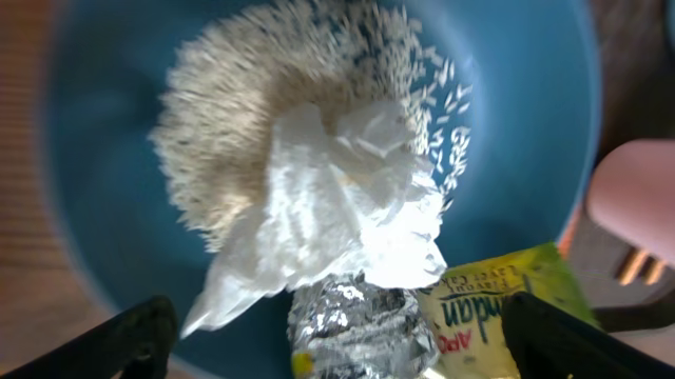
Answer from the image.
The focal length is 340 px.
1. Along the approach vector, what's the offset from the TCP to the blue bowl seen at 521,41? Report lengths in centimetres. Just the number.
9.8
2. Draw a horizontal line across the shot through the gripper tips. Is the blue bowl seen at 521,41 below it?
no
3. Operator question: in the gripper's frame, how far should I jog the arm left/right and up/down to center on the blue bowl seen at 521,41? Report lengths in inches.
right by 3.3, up by 2.6
